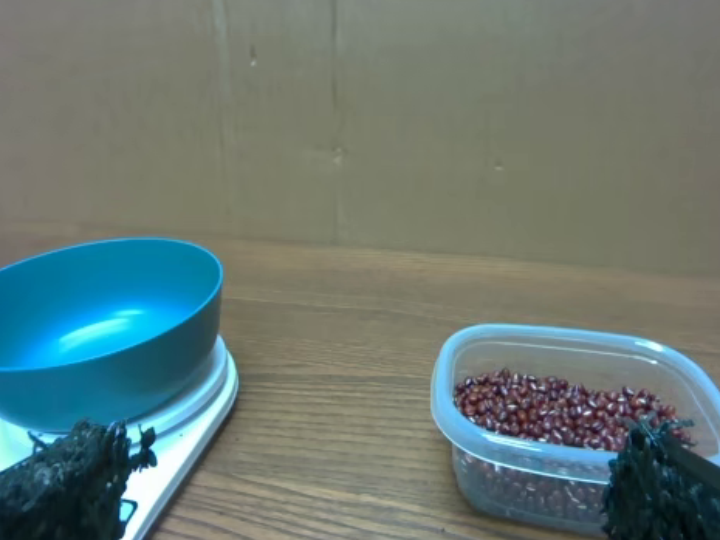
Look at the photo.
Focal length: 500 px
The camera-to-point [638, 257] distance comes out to 22.5 in.
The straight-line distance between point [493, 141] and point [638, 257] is 8.6 in.
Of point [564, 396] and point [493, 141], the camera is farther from point [493, 141].
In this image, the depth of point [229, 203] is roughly 26.1 in.
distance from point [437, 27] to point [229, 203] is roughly 13.1 in
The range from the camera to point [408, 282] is 21.9 in.
